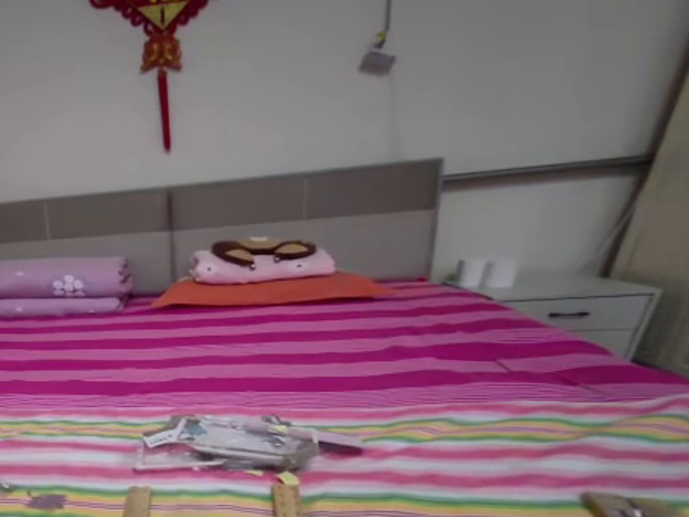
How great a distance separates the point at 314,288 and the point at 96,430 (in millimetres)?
1281

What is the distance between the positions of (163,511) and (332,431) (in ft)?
1.175

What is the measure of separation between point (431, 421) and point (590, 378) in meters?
0.490

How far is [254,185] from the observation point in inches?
85.29

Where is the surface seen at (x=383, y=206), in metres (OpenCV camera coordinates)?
(0.123, -0.252, 2.284)

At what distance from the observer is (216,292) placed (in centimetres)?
176.1

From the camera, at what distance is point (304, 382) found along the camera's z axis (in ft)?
3.409

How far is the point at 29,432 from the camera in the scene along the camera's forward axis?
648 millimetres

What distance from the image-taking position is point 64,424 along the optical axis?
702mm

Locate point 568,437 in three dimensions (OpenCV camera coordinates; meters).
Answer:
(0.317, 0.353, 0.866)

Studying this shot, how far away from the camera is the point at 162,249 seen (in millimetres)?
2096

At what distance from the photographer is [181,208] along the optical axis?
83.12 inches

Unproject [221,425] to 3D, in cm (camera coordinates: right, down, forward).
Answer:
(-15.4, 32.7, 70.9)

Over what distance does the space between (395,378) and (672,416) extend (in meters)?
0.379

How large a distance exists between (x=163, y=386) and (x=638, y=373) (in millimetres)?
968

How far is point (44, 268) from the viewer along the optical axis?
1.560 m

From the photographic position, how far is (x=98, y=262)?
164.9 centimetres
